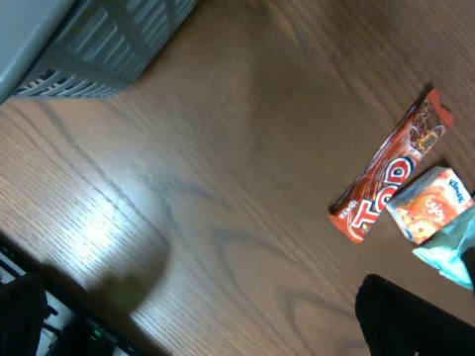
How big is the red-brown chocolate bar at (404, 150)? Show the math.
True size ≈ 17.1 cm
Edge pixels: (341, 230), (441, 105)
Apparent size = √((441 - 341)² + (230 - 105)²) = 160 px
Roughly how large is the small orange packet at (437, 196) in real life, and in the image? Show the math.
True size ≈ 7.6 cm
Edge pixels: (400, 226), (460, 180)
Apparent size = √((460 - 400)² + (226 - 180)²) = 76 px
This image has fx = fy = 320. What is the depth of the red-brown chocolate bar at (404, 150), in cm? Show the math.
Distance = focal length × true size / apparent size = 320 × 17.1 / 160 = 34.2 cm
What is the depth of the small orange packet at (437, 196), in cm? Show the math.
Distance = focal length × true size / apparent size = 320 × 7.6 / 76 = 32.0 cm
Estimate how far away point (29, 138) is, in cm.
36.0
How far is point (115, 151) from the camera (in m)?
0.36
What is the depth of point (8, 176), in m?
0.37
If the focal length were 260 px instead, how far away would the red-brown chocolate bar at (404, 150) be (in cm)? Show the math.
Distance = focal length × true size / apparent size = 260 × 17.1 / 160 = 27.8 cm
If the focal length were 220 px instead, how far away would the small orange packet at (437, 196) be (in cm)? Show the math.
Distance = focal length × true size / apparent size = 220 × 7.6 / 76 = 22.0 cm
